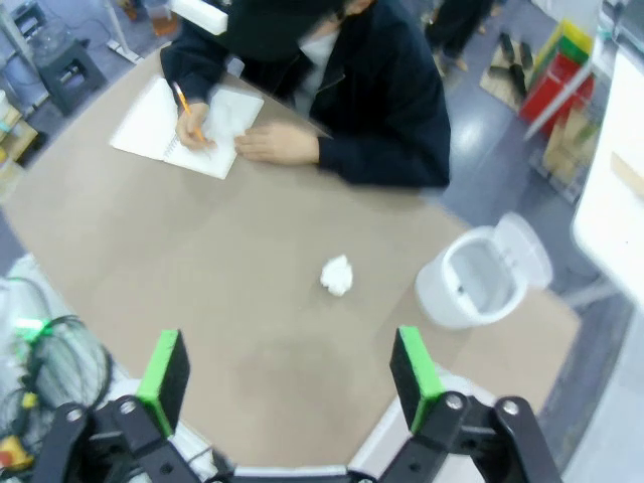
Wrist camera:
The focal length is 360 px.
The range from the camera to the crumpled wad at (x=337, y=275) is 0.601m.
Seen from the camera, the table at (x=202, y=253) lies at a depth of 0.628m.
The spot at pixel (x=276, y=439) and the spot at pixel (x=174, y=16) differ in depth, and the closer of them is the spot at pixel (x=276, y=439).
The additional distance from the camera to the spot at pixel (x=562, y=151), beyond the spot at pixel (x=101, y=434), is 1.561m.
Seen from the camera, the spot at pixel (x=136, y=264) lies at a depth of 0.612m.
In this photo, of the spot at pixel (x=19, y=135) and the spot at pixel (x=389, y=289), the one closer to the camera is the spot at pixel (x=389, y=289).
